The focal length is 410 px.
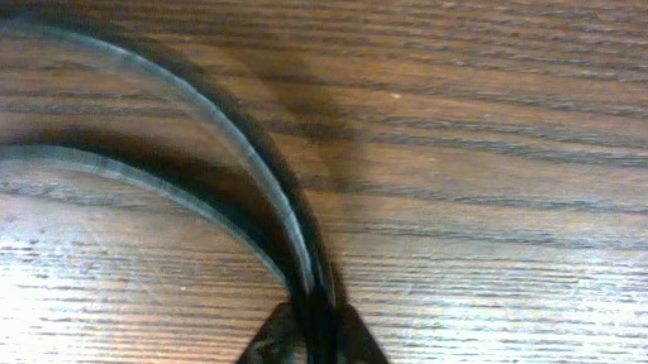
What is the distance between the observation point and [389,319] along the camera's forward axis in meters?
0.10

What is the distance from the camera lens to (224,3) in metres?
0.08

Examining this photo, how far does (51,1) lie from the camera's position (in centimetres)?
8.2

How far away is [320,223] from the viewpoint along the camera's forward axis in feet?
0.31

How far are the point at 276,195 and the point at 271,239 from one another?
1.1cm

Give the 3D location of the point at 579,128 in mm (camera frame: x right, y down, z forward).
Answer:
(56, -12, 89)

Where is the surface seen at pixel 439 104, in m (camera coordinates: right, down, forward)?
(0.025, -0.017, 0.088)

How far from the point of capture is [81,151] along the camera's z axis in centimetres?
8.9

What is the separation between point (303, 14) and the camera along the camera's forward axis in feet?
0.27

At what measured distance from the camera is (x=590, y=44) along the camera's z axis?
3.36 inches

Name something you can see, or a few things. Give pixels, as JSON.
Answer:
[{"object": "cable", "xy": [261, 156]}]

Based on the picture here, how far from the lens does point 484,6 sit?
83mm

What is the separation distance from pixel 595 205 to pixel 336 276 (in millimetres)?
62

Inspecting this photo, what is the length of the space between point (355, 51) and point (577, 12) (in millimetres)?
47

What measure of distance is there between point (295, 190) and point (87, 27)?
54mm
